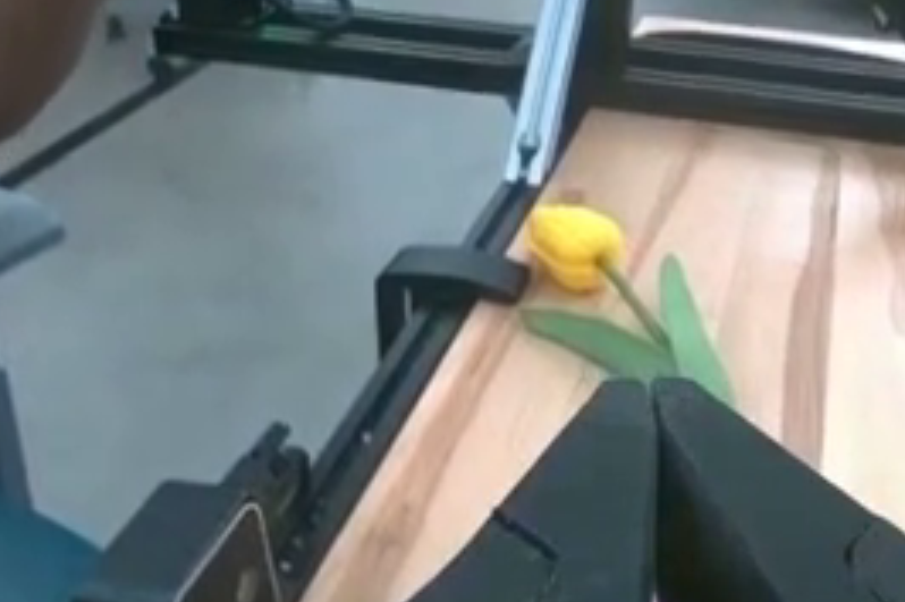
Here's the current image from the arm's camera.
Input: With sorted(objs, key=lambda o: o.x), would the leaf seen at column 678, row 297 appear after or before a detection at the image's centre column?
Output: after
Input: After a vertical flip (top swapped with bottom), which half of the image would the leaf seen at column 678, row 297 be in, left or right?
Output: right
